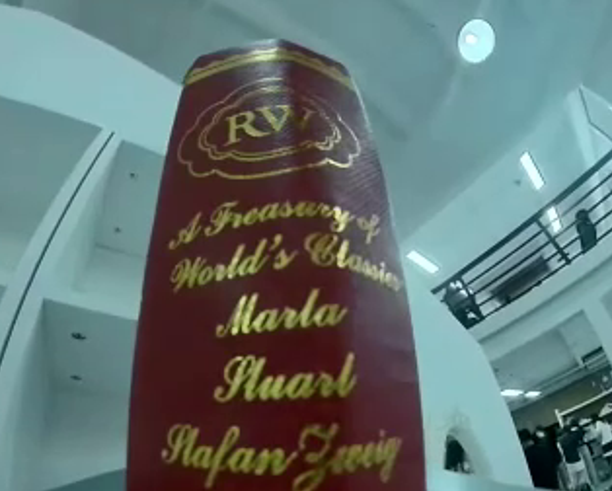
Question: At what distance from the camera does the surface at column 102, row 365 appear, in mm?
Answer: 268 mm

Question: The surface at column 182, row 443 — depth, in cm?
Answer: 6.3 cm

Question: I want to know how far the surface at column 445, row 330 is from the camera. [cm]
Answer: 145.4 cm

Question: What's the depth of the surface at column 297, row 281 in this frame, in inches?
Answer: 3.2 in

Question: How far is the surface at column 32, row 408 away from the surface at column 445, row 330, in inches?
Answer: 64.7 in

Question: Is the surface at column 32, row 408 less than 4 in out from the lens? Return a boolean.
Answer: false

